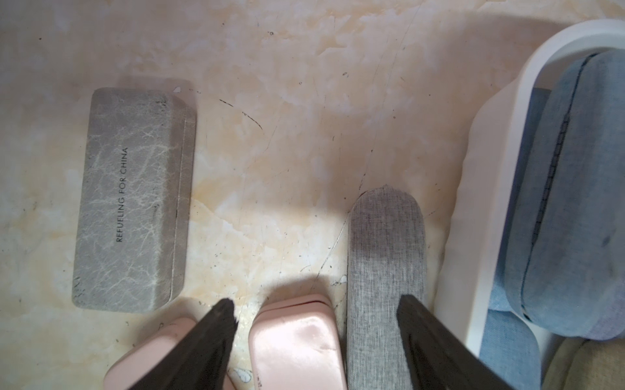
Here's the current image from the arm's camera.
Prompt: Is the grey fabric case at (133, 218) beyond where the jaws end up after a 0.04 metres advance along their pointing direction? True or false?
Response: True.

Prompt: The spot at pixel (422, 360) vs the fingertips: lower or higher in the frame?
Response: Lower.

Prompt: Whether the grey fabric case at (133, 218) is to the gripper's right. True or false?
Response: False.

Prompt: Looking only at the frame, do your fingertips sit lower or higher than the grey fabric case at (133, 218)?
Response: Lower.

